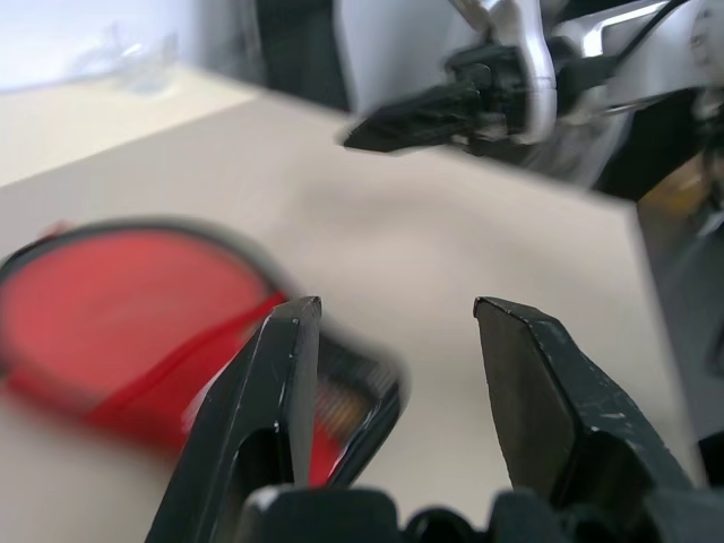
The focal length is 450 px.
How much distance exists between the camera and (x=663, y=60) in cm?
24.9

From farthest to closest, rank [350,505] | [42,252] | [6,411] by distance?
1. [42,252]
2. [6,411]
3. [350,505]

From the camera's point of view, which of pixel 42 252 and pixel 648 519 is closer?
pixel 648 519

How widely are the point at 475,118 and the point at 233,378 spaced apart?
8.91 inches

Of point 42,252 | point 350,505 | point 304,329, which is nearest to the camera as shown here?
point 350,505

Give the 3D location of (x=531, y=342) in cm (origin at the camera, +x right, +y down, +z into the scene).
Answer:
(2.9, 1.2, 7.5)

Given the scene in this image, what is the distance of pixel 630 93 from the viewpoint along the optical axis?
25.5 centimetres

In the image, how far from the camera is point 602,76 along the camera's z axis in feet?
0.805

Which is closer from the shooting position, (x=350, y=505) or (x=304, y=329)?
(x=350, y=505)

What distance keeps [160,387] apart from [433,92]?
21.7cm

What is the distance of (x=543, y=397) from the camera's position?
0.069 m

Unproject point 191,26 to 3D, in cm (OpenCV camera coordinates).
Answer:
(-29.3, -42.5, 75.5)

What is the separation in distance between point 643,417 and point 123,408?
0.762 ft

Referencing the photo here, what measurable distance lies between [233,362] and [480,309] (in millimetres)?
60

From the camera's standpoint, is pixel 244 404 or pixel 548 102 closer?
pixel 244 404

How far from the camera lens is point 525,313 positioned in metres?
0.083

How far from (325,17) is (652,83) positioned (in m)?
0.774

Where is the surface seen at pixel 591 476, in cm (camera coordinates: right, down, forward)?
(3.4, 3.1, 6.6)

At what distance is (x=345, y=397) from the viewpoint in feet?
0.820

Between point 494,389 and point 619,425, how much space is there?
0.030 meters

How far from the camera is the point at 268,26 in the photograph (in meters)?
0.834

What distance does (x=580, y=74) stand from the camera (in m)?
0.243

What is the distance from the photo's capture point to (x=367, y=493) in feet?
0.192
